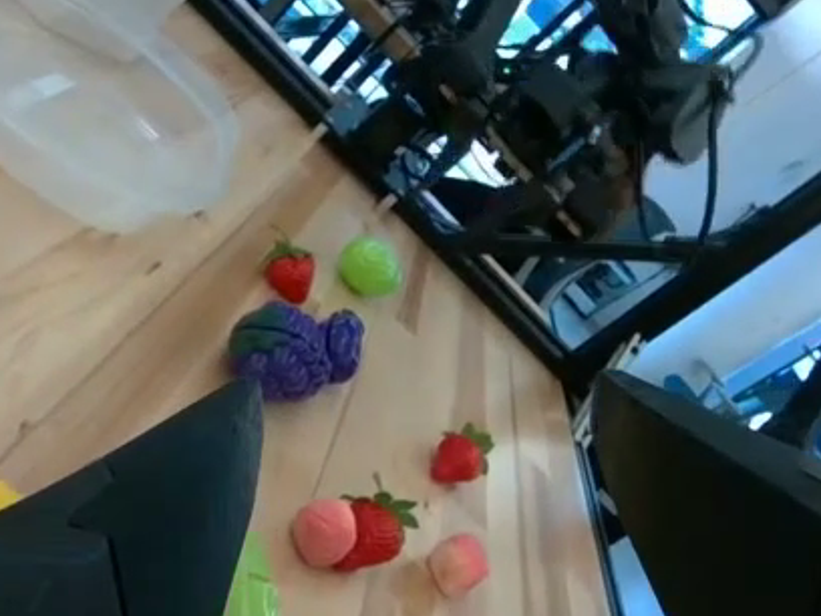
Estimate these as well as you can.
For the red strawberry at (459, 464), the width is 4 centimeters.
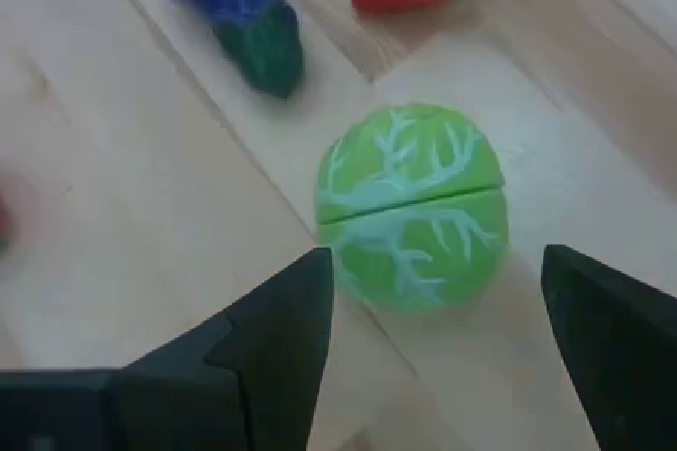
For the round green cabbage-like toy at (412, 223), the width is 5 centimeters.
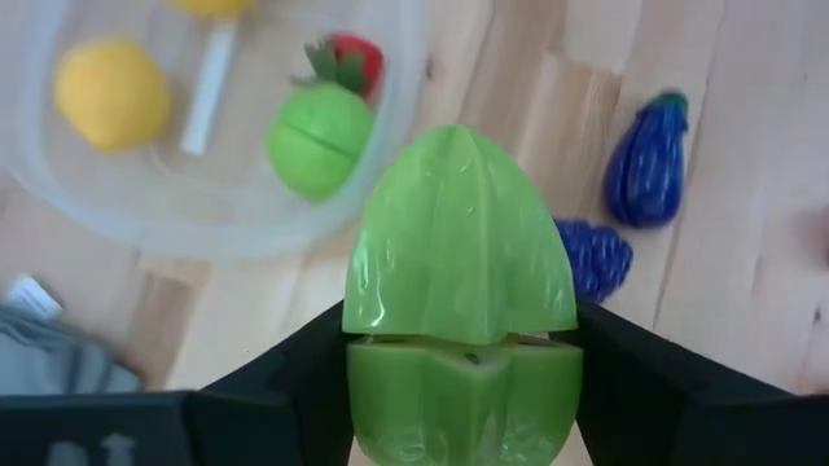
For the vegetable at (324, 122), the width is 4 centimeters.
